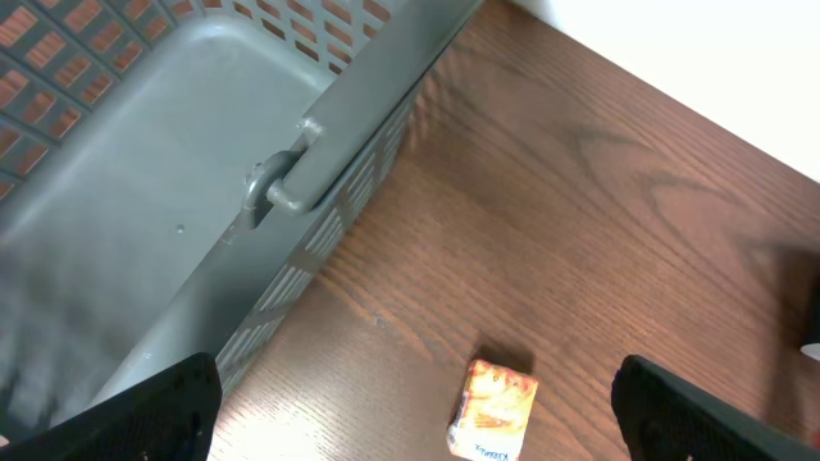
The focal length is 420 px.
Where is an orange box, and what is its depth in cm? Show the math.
Pixel: (488, 428)
Edges: (462, 405), (525, 426)
Span in the image = √((525 - 462)² + (426 - 405)²) = 66 px
True span ≈ 5.2 cm
Distance = focal length · true span / span in the image = 420 · 5.2 / 66 = 33.1 cm
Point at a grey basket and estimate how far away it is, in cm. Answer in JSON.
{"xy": [169, 241], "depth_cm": 35.9}
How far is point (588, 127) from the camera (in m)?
0.413
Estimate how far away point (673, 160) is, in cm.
41.2
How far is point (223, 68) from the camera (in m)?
0.395
